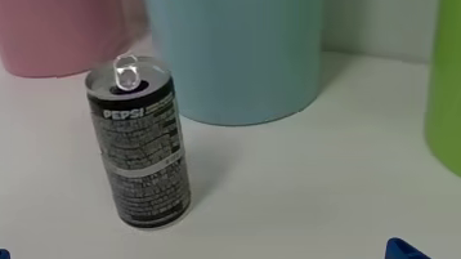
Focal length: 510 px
- Quick question, how long is the can? Report lengths in mm.
- 114 mm
